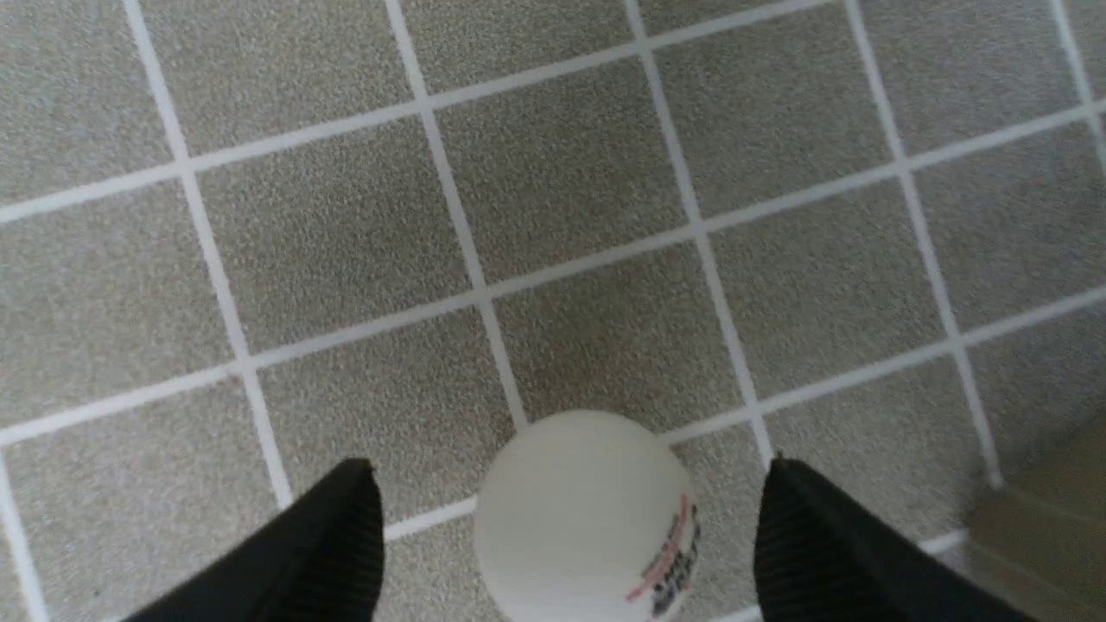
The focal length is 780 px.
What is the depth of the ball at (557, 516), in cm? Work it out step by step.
True size ≈ 3.7 cm
Edge pixels: (475, 516), (696, 516)
Apparent size = 696 - 475 = 221 px
Distance from the camera = focal length × true size / apparent size = 780 × 3.7 / 221 = 13.1 cm
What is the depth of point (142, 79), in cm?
15.0
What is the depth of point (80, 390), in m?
0.147
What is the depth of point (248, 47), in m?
0.153
